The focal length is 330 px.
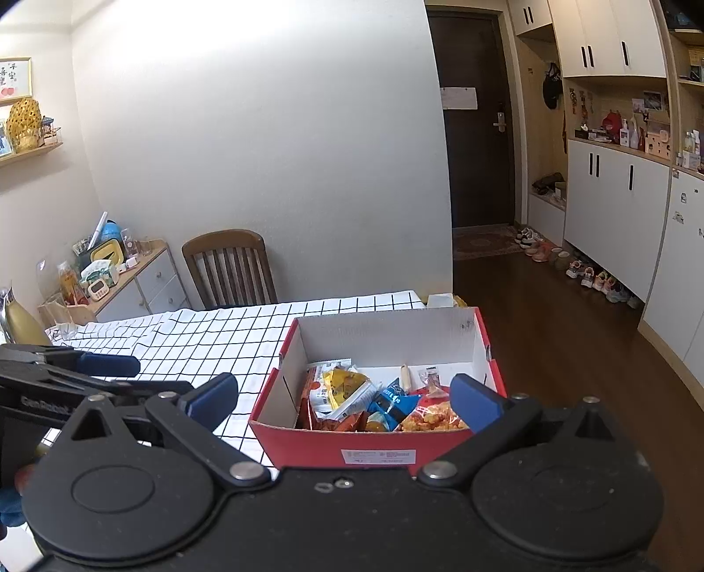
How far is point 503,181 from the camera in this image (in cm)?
259.2

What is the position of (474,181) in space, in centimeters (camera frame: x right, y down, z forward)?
(113.9, -104.6, 260.7)

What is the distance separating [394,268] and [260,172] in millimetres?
685

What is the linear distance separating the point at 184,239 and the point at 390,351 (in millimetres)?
1188

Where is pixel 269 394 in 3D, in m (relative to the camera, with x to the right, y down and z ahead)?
(-0.089, 0.111, 0.367)

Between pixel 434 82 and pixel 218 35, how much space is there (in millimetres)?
850

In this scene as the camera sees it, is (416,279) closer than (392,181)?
No

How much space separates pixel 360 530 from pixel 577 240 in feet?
8.183

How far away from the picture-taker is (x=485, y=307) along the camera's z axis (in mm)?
1813

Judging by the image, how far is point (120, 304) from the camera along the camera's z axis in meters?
0.964

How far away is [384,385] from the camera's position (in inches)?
18.66

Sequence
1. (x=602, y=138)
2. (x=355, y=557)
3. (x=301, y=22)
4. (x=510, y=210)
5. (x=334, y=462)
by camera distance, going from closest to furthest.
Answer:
(x=355, y=557) → (x=334, y=462) → (x=301, y=22) → (x=602, y=138) → (x=510, y=210)

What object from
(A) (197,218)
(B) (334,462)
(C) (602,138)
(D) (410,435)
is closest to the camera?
(D) (410,435)

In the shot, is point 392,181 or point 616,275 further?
point 616,275

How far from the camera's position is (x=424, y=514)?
0.148 ft

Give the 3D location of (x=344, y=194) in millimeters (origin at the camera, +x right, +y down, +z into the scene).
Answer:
(-4, -408, 1229)

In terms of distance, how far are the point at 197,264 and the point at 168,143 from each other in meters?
0.556

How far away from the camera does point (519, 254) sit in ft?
7.624

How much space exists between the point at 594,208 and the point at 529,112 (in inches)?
43.62

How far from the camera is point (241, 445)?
1.347 ft

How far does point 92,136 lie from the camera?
102.1 centimetres

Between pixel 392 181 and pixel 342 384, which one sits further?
pixel 392 181

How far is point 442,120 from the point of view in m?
1.070
